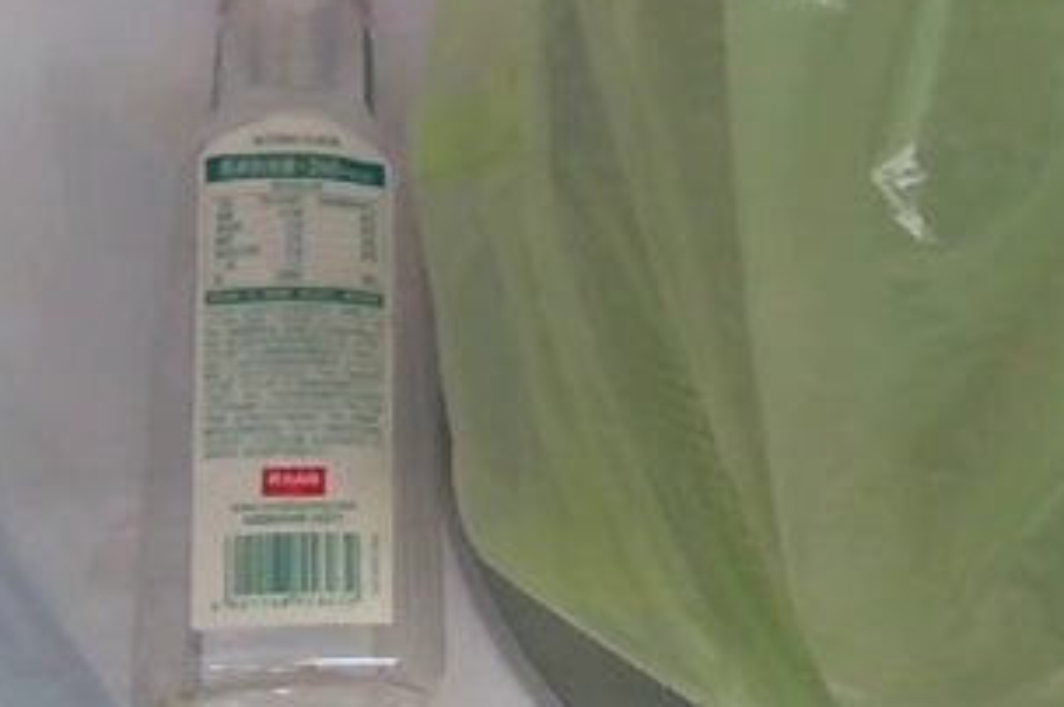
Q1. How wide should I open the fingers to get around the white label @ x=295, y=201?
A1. Approximately 1.5 inches

